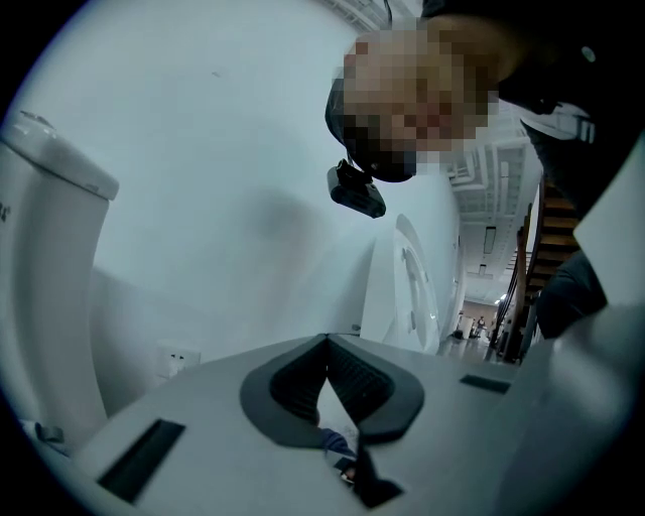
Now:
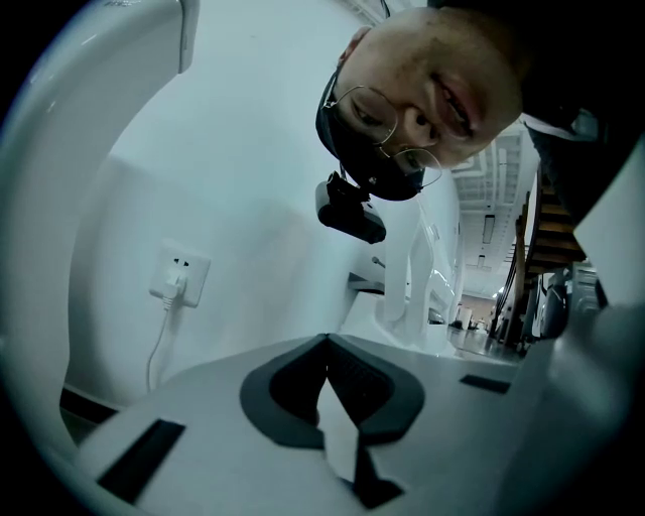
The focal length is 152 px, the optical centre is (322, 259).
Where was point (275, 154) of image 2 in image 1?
[245, 242]
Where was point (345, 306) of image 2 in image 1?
hidden
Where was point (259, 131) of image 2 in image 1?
[225, 218]
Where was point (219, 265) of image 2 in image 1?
[207, 355]
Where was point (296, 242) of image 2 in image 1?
[274, 325]
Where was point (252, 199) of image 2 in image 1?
[226, 297]
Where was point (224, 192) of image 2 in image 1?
[199, 296]
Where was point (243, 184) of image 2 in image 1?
[215, 285]
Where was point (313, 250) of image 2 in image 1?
[291, 328]
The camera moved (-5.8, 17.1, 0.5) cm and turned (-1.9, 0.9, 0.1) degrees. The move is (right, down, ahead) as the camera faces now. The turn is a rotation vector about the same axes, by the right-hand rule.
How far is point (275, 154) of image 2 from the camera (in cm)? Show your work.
In image 1: (245, 242)
Lens distortion: too large to triangulate
Depth ≈ 26.4 cm
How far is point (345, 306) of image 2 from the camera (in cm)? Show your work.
In image 1: hidden, so can't triangulate
Depth ≈ 40.2 cm
